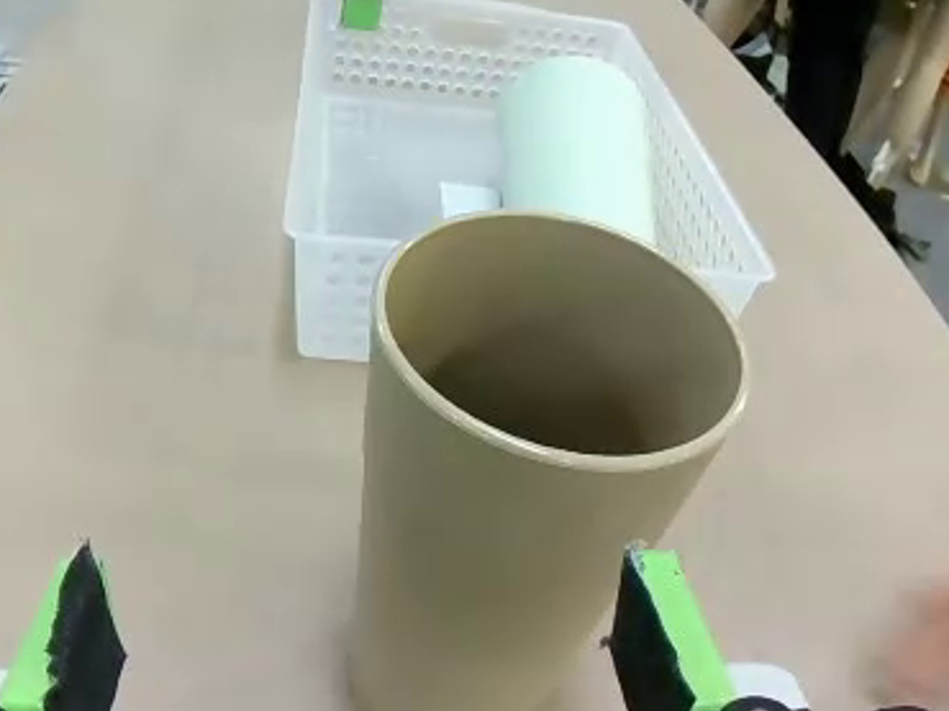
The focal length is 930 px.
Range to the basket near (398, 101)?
The camera is 0.619 metres from the basket near (398, 101).
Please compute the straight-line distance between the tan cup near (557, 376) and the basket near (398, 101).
My estimate is 0.397 metres.
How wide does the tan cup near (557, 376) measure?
It's about 0.073 metres across.
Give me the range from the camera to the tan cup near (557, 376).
Looks like 0.254 metres.
